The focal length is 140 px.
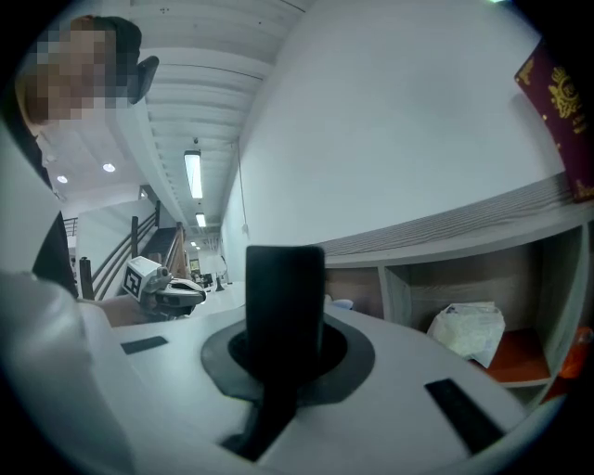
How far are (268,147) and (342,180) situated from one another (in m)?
0.666

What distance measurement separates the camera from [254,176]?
1.082m

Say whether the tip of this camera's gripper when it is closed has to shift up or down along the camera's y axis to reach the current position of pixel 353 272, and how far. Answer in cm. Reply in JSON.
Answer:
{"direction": "down", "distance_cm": 6.9}

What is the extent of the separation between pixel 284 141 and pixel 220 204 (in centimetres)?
338.3

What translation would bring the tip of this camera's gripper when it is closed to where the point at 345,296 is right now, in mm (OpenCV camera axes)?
(178, 162, 327)

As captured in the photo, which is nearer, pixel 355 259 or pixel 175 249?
pixel 355 259

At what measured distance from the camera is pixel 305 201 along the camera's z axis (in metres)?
0.561

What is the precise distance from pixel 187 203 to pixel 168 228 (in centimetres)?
147.2

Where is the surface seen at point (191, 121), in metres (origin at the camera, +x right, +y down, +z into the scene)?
(-1.199, -1.289, 1.135)

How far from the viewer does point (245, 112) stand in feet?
4.168

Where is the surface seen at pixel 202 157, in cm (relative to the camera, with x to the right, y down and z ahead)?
(-140.1, -115.1, 174.2)

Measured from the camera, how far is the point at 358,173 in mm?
353

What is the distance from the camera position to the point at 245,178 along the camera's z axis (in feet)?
4.347

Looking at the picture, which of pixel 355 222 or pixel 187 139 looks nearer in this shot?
pixel 355 222

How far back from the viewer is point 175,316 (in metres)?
0.244

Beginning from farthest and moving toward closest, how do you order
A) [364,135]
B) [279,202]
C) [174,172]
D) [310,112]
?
1. [174,172]
2. [279,202]
3. [310,112]
4. [364,135]

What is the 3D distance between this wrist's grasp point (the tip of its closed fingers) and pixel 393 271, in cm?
22.2

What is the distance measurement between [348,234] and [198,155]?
1.802 m

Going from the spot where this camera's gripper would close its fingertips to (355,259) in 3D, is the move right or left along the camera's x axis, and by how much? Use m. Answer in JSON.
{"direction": "right", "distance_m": 0.135}

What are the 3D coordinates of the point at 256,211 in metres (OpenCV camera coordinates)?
(-0.309, -0.169, 1.089)

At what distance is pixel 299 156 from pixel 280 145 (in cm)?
21.5

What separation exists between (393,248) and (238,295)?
1.087 metres

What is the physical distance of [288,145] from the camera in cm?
63.5

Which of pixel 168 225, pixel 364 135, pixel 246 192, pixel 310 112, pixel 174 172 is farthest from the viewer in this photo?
pixel 168 225

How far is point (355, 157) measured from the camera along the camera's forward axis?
1.160ft

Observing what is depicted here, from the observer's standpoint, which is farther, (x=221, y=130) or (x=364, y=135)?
(x=221, y=130)

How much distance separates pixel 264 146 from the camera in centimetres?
87.2
